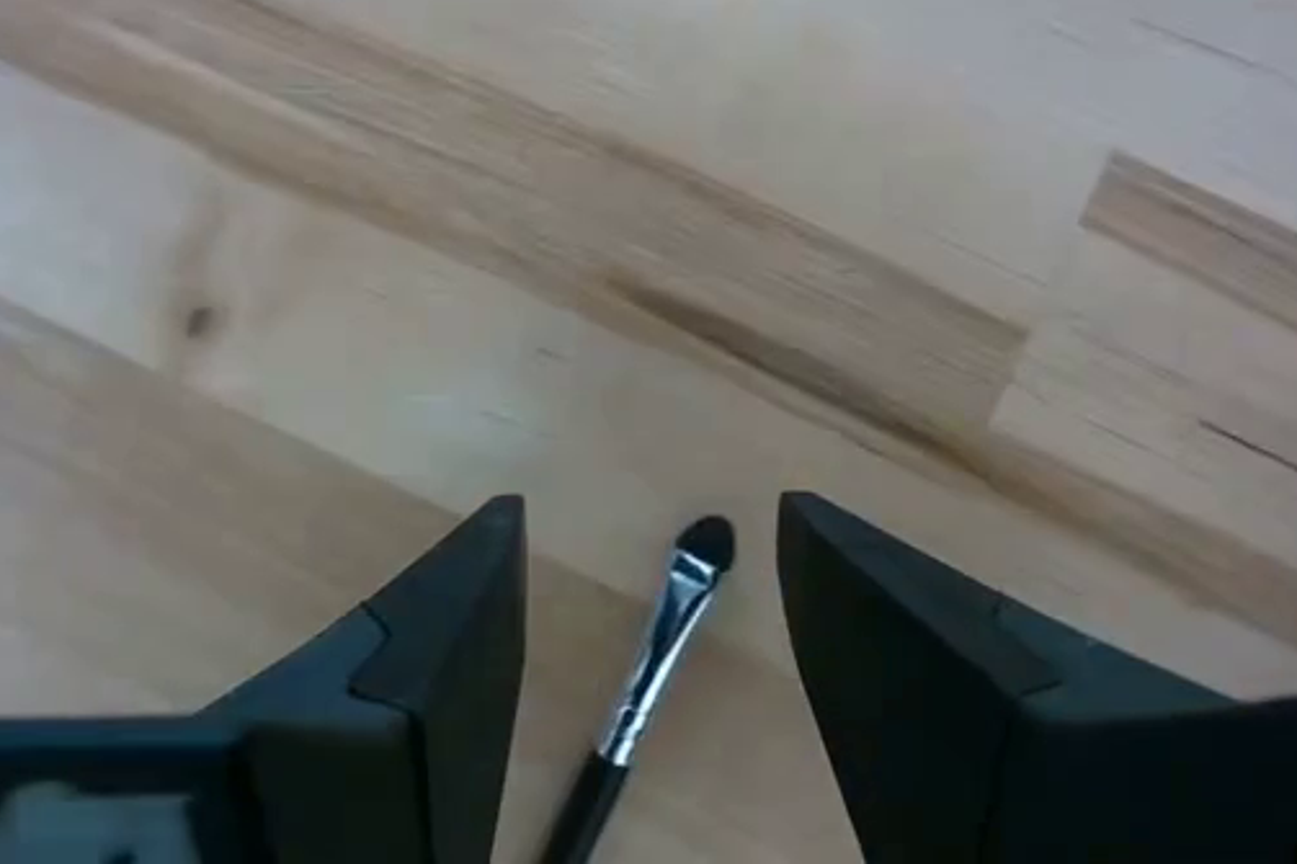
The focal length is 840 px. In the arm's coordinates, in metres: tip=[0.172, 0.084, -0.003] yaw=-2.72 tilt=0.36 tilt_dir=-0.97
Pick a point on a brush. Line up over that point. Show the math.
Brush: at (705, 545)
Spot straight below the gripper: (667, 521)
Gap right in the picture ≈ 0.006 m
Gap up in the picture ≈ -0.004 m
Picture right, in the arm's axes = (cos(yaw), sin(yaw)) = (cos(-2.72), sin(-2.72)) = (-0.912, -0.409)
Picture up, in the arm's axes = (-sin(yaw), cos(yaw)) = (0.409, -0.912)
Move = gap right × picture right + gap up × picture up = 0.006 × (-0.912, -0.409) + (-0.004) × (0.409, -0.912) = (-0.007, 0.001) m
Goal = tip + move = (0.172, 0.084) + (-0.007, 0.001) = (0.165, 0.085) m
Length of the move = √((-0.007)² + 0.001²) = 0.007 m
Already lined up (within 0.02 m)? 0.007 < 0.02, so yes
